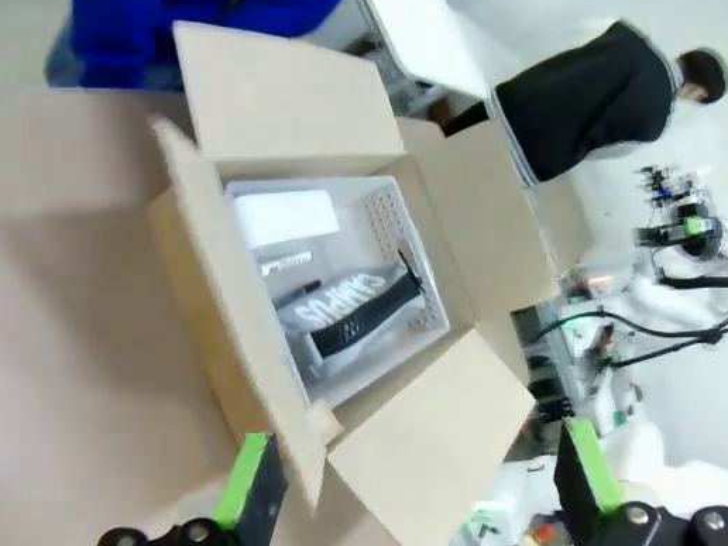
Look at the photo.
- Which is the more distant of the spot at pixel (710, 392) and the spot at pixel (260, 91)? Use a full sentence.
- Of the pair the spot at pixel (710, 392) and the spot at pixel (260, 91), the one farther out is the spot at pixel (710, 392).
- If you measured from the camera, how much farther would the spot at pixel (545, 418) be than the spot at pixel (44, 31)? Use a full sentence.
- From the camera, the spot at pixel (545, 418) is more distant than the spot at pixel (44, 31) by 0.69m.
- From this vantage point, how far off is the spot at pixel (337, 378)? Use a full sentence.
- The scene depth at the spot at pixel (337, 378) is 0.49m.
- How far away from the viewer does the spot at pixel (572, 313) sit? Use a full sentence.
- The spot at pixel (572, 313) has a depth from the camera of 1.91m.
